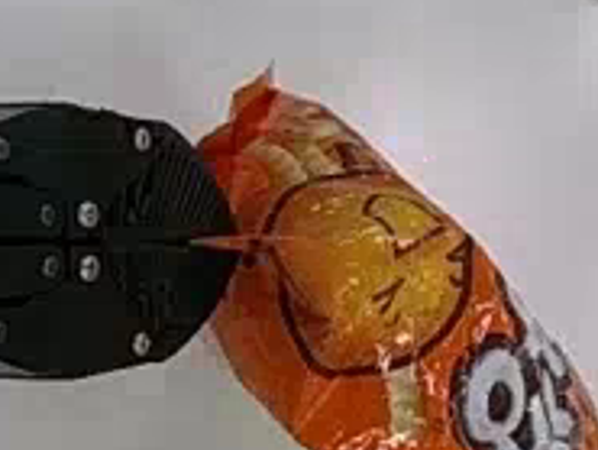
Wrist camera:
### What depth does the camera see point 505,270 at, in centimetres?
Close to 44.7 centimetres.

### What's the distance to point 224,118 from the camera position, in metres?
Roughly 0.369 metres from the viewpoint.

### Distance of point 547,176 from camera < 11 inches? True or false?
False

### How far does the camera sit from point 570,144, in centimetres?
53.9 centimetres, roughly.

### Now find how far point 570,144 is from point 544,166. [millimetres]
Somewhere around 51 millimetres.

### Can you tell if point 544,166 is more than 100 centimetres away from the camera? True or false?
False

